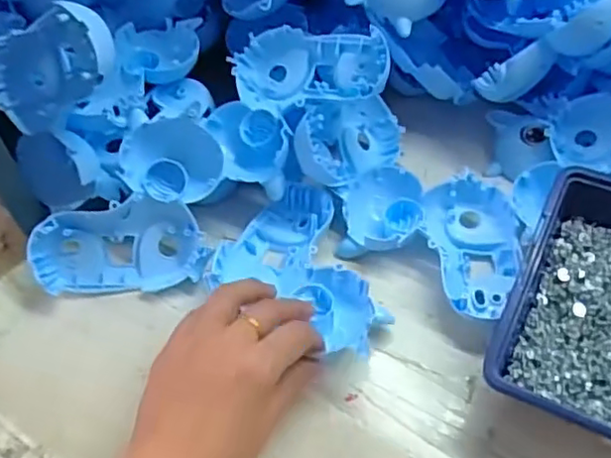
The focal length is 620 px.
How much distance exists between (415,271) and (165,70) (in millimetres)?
250

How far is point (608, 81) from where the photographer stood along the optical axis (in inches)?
19.98

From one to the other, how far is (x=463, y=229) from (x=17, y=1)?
1.305 feet

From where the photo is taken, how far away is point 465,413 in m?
0.386

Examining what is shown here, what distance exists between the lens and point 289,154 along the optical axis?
0.468m

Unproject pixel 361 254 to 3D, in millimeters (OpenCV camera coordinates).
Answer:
(43, 19, 467)

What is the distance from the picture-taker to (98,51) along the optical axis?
1.253ft

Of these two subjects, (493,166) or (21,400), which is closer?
(21,400)

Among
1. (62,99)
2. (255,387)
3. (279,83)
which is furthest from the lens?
(279,83)

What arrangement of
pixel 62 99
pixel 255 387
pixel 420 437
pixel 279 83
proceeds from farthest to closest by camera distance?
pixel 279 83, pixel 62 99, pixel 420 437, pixel 255 387

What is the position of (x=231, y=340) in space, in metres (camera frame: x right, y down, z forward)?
(-0.041, 0.061, 0.339)

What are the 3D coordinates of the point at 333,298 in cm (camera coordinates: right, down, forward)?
(2.0, 4.8, 42.4)

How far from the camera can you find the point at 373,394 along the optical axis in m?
0.399

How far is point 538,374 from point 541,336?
2.6cm

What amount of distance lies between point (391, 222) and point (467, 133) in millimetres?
122

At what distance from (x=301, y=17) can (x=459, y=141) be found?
17.8 centimetres

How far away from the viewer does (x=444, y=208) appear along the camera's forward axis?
474 millimetres

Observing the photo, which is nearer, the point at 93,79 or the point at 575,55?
the point at 93,79

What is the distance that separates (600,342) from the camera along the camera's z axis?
0.375 metres

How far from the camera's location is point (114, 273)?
0.463 meters

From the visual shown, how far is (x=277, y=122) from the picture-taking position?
18.41 inches

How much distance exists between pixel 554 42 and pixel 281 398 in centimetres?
31.9

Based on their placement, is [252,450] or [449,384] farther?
[449,384]
